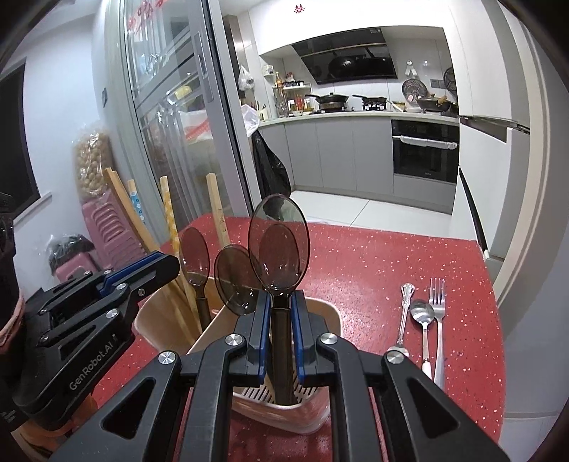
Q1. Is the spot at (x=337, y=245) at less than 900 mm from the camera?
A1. Yes.

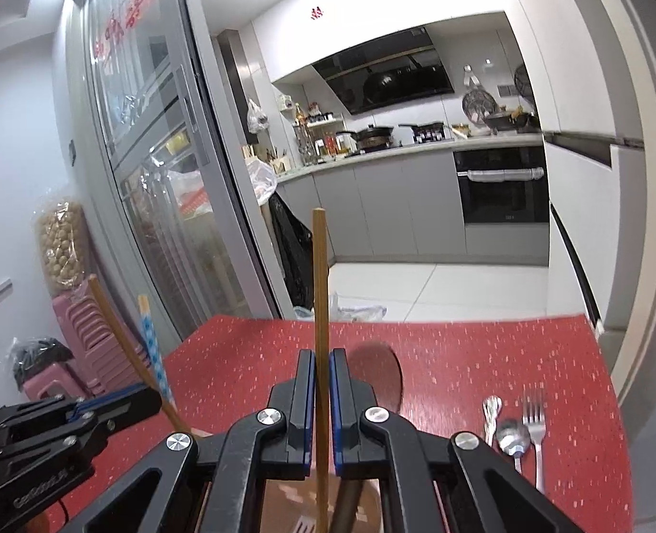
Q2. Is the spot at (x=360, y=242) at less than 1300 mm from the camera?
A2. No.

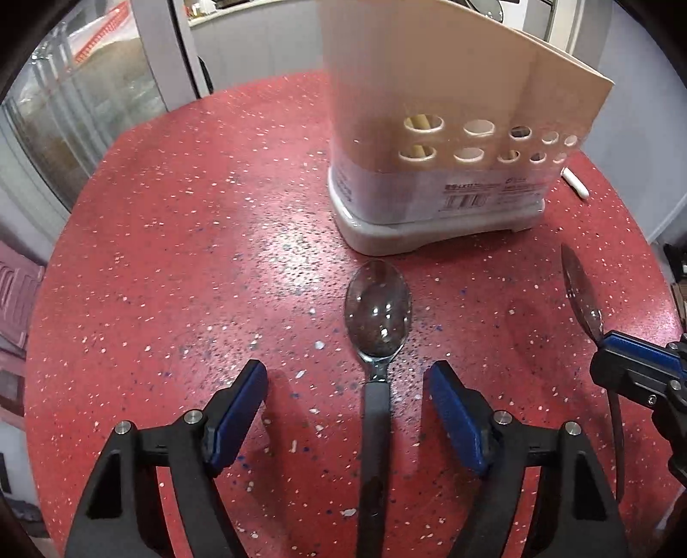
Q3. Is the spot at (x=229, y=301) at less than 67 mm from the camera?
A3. No.

